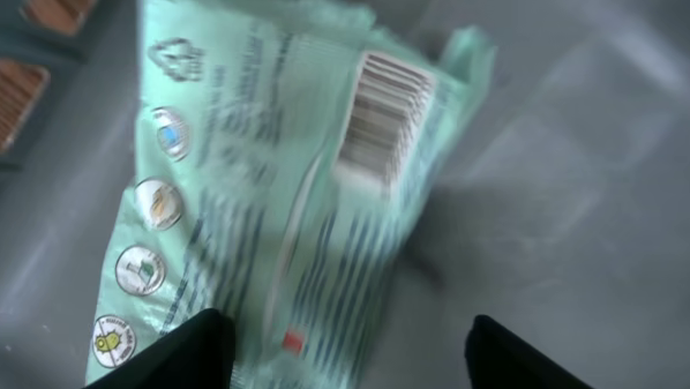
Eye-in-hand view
Kindly provide the distance between pixel (382, 176) and pixel (46, 232). In cm, please. My estimate is 10.9 cm.
Please tell me the depth of pixel (299, 193) as seen from the camera. In cm, please. It's roughly 8.9 cm from the lens.
Estimate the camera's range to pixel (623, 211). In cm, please. Pixel (623, 211) sits about 10.5 cm away.
How far does the camera sit from pixel (46, 232), in cm? Its depth is about 11.9 cm.
How far does pixel (646, 191) lie from the point of view of this shot, in cm? The depth is 10.4 cm.
